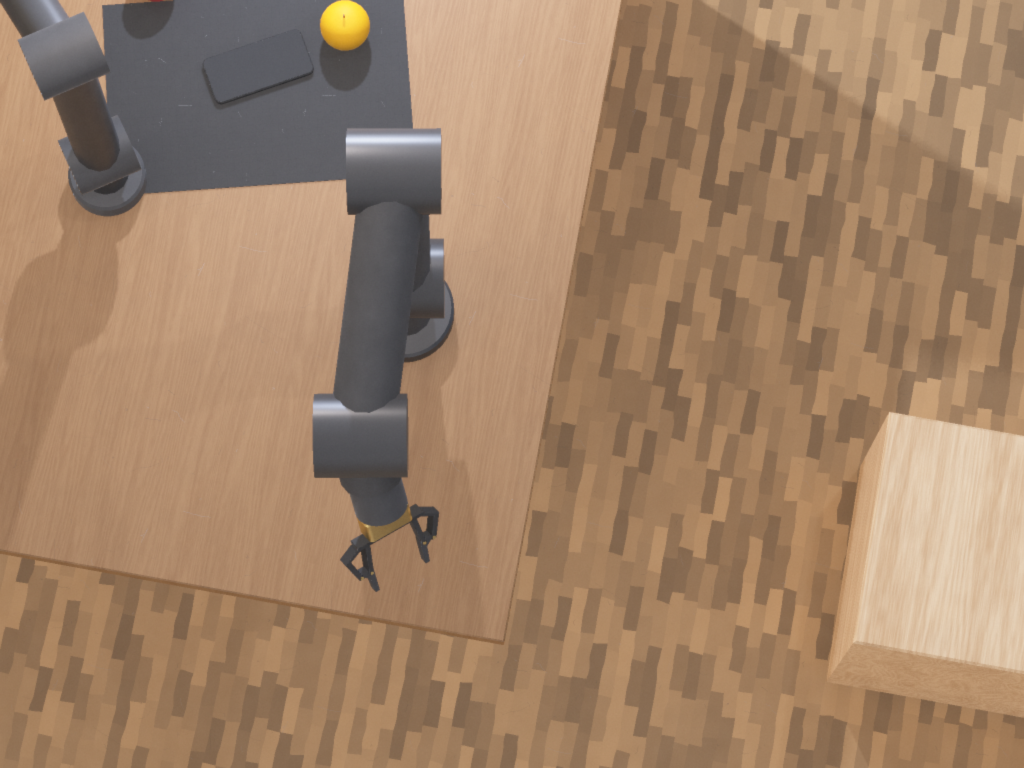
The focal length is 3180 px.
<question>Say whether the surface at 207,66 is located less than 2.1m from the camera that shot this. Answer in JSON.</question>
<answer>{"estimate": false}</answer>
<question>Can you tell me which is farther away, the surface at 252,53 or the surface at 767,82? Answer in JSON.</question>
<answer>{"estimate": "surface at 767,82"}</answer>
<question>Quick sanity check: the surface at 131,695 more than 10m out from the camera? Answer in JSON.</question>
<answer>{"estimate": false}</answer>
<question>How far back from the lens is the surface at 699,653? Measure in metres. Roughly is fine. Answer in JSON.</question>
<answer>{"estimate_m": 5.2}</answer>
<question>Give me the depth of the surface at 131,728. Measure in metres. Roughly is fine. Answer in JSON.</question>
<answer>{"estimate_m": 5.2}</answer>
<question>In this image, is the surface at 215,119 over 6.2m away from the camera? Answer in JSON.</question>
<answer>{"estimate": false}</answer>
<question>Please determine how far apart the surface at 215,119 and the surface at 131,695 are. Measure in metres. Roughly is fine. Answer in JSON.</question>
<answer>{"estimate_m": 1.1}</answer>
